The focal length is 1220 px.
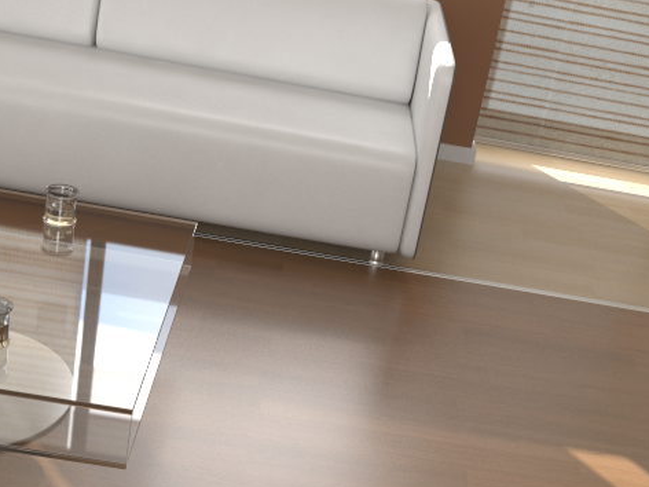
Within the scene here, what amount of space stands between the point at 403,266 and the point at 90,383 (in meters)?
1.65

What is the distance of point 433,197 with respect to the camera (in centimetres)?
435

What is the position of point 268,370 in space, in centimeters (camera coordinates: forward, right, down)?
(302, -14, 32)

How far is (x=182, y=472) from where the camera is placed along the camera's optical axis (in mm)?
2565

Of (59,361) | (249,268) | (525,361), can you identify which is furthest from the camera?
(249,268)

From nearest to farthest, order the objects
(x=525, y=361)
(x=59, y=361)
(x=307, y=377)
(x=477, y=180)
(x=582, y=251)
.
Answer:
(x=59, y=361), (x=307, y=377), (x=525, y=361), (x=582, y=251), (x=477, y=180)

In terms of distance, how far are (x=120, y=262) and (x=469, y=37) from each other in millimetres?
2246

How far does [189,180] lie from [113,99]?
0.31 m

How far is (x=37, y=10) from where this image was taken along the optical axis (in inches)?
156

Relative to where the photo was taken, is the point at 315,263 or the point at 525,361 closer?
the point at 525,361

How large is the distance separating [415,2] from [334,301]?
3.79 ft

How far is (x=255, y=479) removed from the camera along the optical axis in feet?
8.48

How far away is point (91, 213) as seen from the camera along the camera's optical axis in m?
2.96

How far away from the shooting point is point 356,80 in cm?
401

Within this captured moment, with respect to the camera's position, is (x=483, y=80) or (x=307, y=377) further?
(x=483, y=80)

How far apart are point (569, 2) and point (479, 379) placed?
1985mm

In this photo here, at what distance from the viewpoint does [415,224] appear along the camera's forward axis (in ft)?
11.8

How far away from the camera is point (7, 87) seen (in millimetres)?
3498

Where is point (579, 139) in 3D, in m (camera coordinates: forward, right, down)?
(4.81, 1.01, -0.41)

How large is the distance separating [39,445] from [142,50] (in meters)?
2.03

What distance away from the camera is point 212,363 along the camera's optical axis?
9.86ft

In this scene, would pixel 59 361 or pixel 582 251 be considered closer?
pixel 59 361

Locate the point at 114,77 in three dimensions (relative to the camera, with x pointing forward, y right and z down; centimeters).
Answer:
(372, -63, -50)
